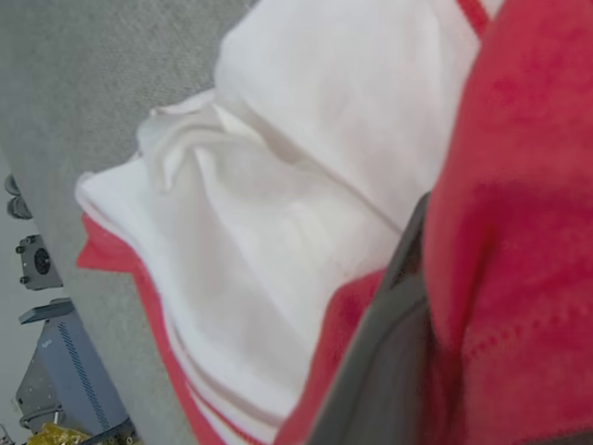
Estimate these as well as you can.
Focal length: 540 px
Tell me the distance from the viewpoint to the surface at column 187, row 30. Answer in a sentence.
The photo places the surface at column 187, row 30 at a depth of 15.1 centimeters.
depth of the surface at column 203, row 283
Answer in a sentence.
The distance between the lens and the surface at column 203, row 283 is 13.9 centimeters.
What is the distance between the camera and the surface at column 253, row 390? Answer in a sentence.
The camera sees the surface at column 253, row 390 at a depth of 13.4 centimeters.
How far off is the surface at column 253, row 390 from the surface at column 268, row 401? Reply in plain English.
Straight-line distance, the surface at column 268, row 401 to the surface at column 253, row 390: 0.4 centimeters.
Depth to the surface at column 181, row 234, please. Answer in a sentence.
The surface at column 181, row 234 appears at a camera distance of 14.3 centimeters.
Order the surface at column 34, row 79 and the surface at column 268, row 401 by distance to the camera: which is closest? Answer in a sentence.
Measured from the camera, the closer of the surface at column 34, row 79 and the surface at column 268, row 401 is the surface at column 268, row 401.
